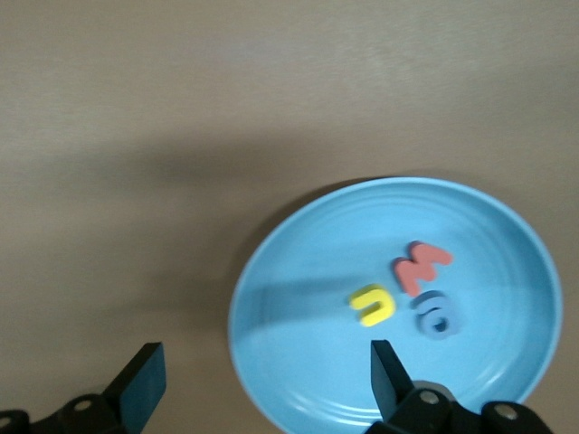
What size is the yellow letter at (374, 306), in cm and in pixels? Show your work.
Physical size ≈ 2.4 cm
Opposite edges: (363, 288), (382, 320)
Size in the image = √((382 − 363)² + (320 − 288)²) = 37 px
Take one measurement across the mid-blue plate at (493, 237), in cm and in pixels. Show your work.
Physical size ≈ 19.1 cm
Opposite edges: (229, 332), (556, 271)
Size in the image = √((556 − 229)² + (332 − 271)²) = 333 px
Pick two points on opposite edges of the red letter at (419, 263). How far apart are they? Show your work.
Physical size ≈ 3.1 cm
Opposite edges: (400, 284), (436, 247)
Size in the image = √((436 − 400)² + (284 − 247)²) = 52 px
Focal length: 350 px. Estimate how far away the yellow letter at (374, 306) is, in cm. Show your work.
Distance from the camera = focal length × physical size ÷ size in the image = 350 × 2.4 ÷ 37 = 22.7 cm
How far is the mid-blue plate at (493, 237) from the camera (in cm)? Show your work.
Distance from the camera = focal length × physical size ÷ size in the image = 350 × 19.1 ÷ 333 = 20.1 cm
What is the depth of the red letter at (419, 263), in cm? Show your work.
Distance from the camera = focal length × physical size ÷ size in the image = 350 × 3.1 ÷ 52 = 20.9 cm
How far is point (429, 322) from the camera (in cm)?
22.0
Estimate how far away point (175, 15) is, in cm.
18.4
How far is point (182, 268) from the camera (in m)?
0.226
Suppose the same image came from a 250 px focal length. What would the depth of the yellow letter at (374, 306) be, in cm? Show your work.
Distance from the camera = focal length × physical size ÷ size in the image = 250 × 2.4 ÷ 37 = 16.2 cm
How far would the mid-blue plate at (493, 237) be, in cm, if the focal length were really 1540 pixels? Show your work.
Distance from the camera = focal length × physical size ÷ size in the image = 1540 × 19.1 ÷ 333 = 88.3 cm
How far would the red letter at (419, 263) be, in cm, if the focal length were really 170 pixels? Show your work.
Distance from the camera = focal length × physical size ÷ size in the image = 170 × 3.1 ÷ 52 = 10.1 cm
